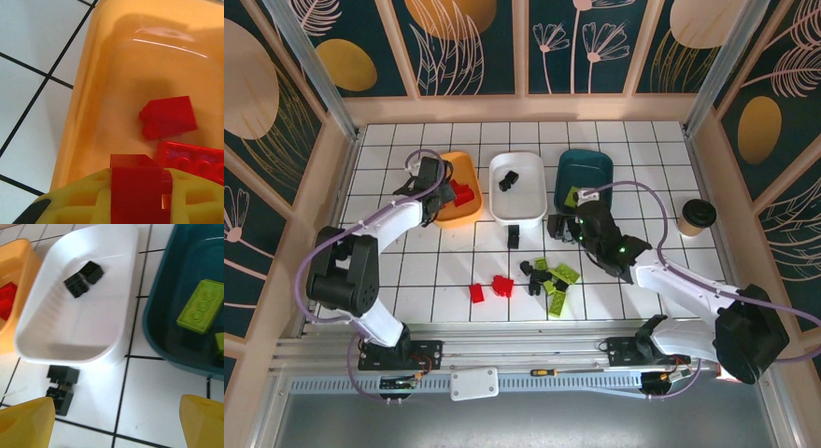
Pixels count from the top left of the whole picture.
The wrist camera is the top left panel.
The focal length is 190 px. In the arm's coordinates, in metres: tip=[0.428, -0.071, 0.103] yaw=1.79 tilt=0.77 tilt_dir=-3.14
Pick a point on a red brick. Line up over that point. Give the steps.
Red brick: pixel (137, 184)
Where the gripper would land: (113, 172)
Error right in the picture ≈ -0.007 m (measured in the arm's xy plane; from this camera angle, the point appears right of the landing spot)
Error up in the picture ≈ 0.000 m
Picture right, in the arm's axes = (cos(yaw), sin(yaw)) = (cos(1.79), sin(1.79)) = (-0.217, 0.976)
Picture up, in the arm's axes = (-sin(yaw), cos(yaw)) = (-0.976, -0.217)
Move = error right · picture right + error up · picture up = -0.007 · (-0.217, 0.976) + 0.000 · (-0.976, -0.217) = (0.002, -0.007) m
New position = tip + move = (0.428, -0.071) + (0.002, -0.007) = (0.430, -0.078) m
Length of the move = √(0.002² + (-0.007)²) = 0.007 m
Already lined up (within 0.02 m)? 0.007 < 0.02, so yes
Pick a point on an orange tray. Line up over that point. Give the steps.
Orange tray: pixel (98, 89)
Where the gripper would land: (113, 172)
Error right in the picture ≈ -0.018 m
Error up in the picture ≈ 0.077 m
Picture right, in the arm's axes = (cos(yaw), sin(yaw)) = (cos(1.79), sin(1.79)) = (-0.217, 0.976)
Picture up, in the arm's axes = (-sin(yaw), cos(yaw)) = (-0.976, -0.217)
Move = error right · picture right + error up · picture up = -0.018 · (-0.217, 0.976) + 0.077 · (-0.976, -0.217) = (-0.071, -0.034) m
New position = tip + move = (0.428, -0.071) + (-0.071, -0.034) = (0.357, -0.105) m
Length of the move = √((-0.071)² + (-0.034)²) = 0.079 m
Already lined up (within 0.02 m)? 0.079 ≥ 0.02, so no
